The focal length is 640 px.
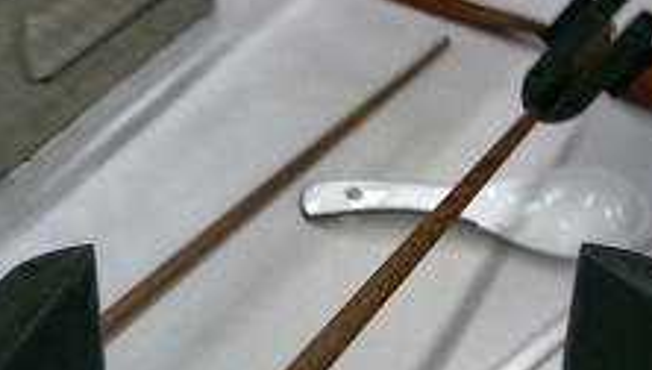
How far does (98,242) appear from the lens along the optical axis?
0.754ft

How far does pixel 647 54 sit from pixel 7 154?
22.0cm

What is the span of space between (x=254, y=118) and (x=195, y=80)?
0.03 m

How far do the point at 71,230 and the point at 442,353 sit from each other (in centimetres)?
14.3

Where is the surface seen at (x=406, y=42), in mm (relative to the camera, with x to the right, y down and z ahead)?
(40, -70, 327)

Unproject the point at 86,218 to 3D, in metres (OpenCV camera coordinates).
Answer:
(-0.091, 0.013, 0.234)

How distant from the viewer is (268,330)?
0.729 feet

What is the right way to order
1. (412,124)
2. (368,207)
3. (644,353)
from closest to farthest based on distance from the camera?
(644,353) < (368,207) < (412,124)

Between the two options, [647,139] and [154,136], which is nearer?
[154,136]

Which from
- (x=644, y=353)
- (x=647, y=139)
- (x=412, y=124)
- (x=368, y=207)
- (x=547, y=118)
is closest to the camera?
(x=644, y=353)

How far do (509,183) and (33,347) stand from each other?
0.23m

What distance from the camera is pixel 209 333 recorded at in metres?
0.22

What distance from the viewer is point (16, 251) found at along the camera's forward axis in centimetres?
22.1

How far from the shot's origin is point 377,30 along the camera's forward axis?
12.91 inches

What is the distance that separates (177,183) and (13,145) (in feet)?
0.21

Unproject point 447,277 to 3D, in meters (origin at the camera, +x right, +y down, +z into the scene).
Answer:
(0.047, 0.036, 0.249)

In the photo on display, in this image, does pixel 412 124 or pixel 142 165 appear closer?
pixel 142 165

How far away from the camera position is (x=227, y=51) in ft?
0.98

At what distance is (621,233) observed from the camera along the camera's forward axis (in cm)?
25.3

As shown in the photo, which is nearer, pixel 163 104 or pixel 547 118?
pixel 547 118

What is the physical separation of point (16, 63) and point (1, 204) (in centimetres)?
5.5

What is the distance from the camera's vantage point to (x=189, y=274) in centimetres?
22.8

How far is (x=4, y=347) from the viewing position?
66 mm
